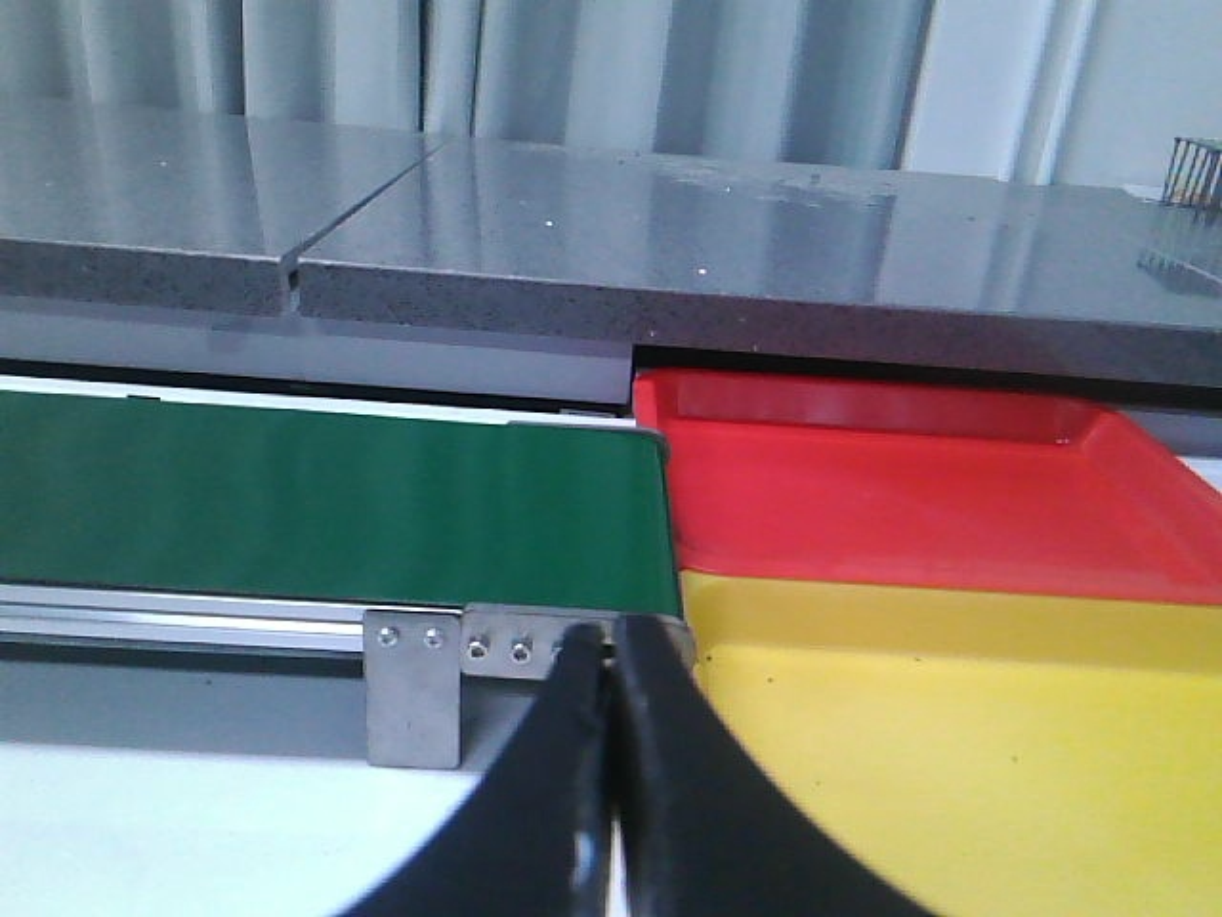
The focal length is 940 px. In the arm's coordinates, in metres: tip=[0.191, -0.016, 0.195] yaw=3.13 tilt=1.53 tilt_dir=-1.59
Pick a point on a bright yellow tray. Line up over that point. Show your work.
Bright yellow tray: at (1012, 753)
Spot straight below the gripper: below the picture
Offset right in the picture ≈ 0.160 m
Offset up in the picture ≈ 0.199 m
Picture right, in the arm's axes = (cos(yaw), sin(yaw)) = (cos(3.13), sin(3.13)) = (-1.000, 0.012)
Picture up, in the arm's axes = (-sin(yaw), cos(yaw)) = (-0.012, -1.000)
Move = offset right × picture right + offset up × picture up = 0.160 × (-1.000, 0.012) + 0.199 × (-0.012, -1.000) = (-0.162, -0.197) m
New position = tip + move = (0.191, -0.016) + (-0.162, -0.197) = (0.029, -0.213) m
Length of the move = √((-0.162)² + (-0.197)²) = 0.255 m
Lined up before the move (within 0.02 m)? 0.255 ≥ 0.02, so no
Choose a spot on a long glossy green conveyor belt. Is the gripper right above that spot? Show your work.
Long glossy green conveyor belt: at (125, 491)
Spot straight below the gripper: below the picture
Offset right in the picture ≈ -0.192 m
Offset up in the picture ≈ 0.240 m
Picture right, in the arm's axes = (cos(yaw), sin(yaw)) = (cos(3.13), sin(3.13)) = (-1.000, 0.012)
Picture up, in the arm's axes = (-sin(yaw), cos(yaw)) = (-0.012, -1.000)
Move = offset right × picture right + offset up × picture up = -0.192 × (-1.000, 0.012) + 0.240 × (-0.012, -1.000) = (0.189, -0.242) m
New position = tip + move = (0.191, -0.016) + (0.189, -0.242) = (0.380, -0.258) m
Length of the move = √(0.189² + (-0.242)²) = 0.307 m
Lined up (within 0.02 m)? 0.307 ≥ 0.02, so no
